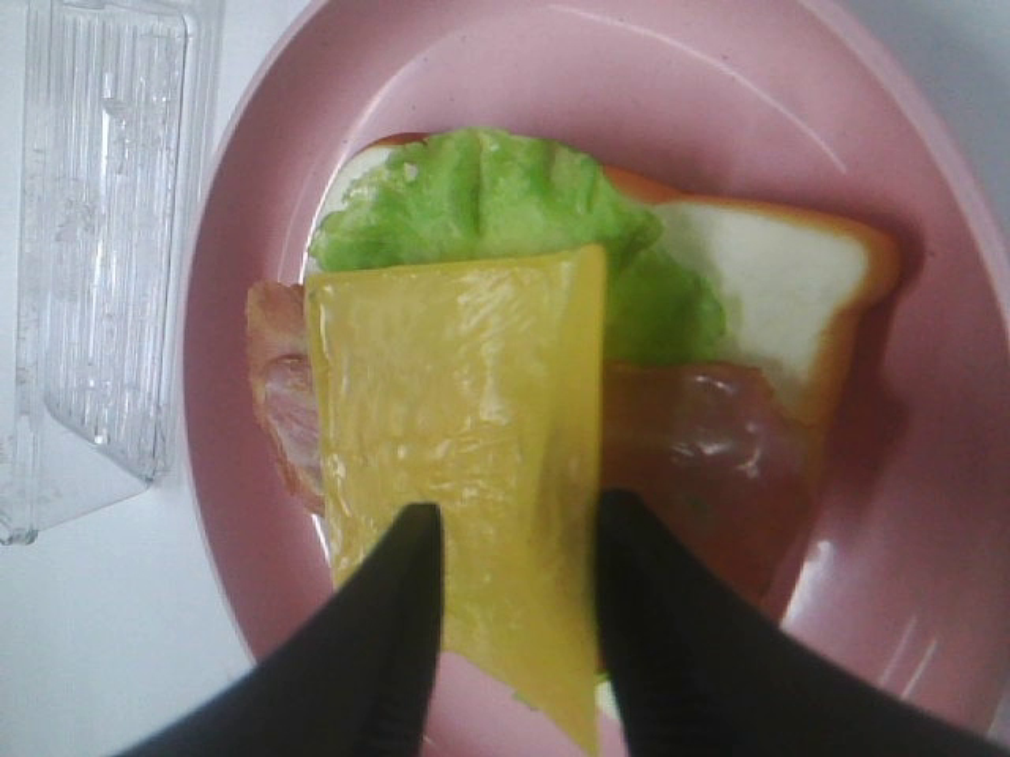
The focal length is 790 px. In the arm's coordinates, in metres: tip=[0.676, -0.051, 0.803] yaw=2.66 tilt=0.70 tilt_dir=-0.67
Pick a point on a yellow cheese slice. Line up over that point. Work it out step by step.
Yellow cheese slice: pixel (458, 369)
Going straight down, the gripper lands at: (525, 542)
Gap right in the image ≈ -0.017 m
Gap up in the image ≈ 0.024 m
Image right, in the arm's axes = (cos(yaw), sin(yaw)) = (cos(2.66), sin(2.66)) = (-0.886, 0.463)
Image up, in the arm's axes = (-sin(yaw), cos(yaw)) = (-0.463, -0.886)
Move = gap right · image right + gap up · image up = -0.017 · (-0.886, 0.463) + 0.024 · (-0.463, -0.886) = (0.004, -0.029) m
Goal = tip + move = (0.676, -0.051) + (0.004, -0.029) = (0.680, -0.080) m
Length of the move = √(0.004² + (-0.029)²) = 0.029 m
Already lined up (within 0.02 m)? 0.029 ≥ 0.02, so no
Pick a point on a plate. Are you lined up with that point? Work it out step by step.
Plate: pixel (745, 98)
Going straight down, the gripper lands at: (525, 542)
Gap right in the image ≈ 0.009 m
Gap up in the image ≈ 0.069 m
Image right, in the arm's axes = (cos(yaw), sin(yaw)) = (cos(2.66), sin(2.66)) = (-0.886, 0.463)
Image up, in the arm's axes = (-sin(yaw), cos(yaw)) = (-0.463, -0.886)
Move = gap right · image right + gap up · image up = 0.009 · (-0.886, 0.463) + 0.069 · (-0.463, -0.886) = (-0.040, -0.057) m
Goal = tip + move = (0.676, -0.051) + (-0.040, -0.057) = (0.636, -0.108) m
Length of the move = √((-0.040)² + (-0.057)²) = 0.070 m
Lined up (within 0.02 m)? 0.070 ≥ 0.02, so no
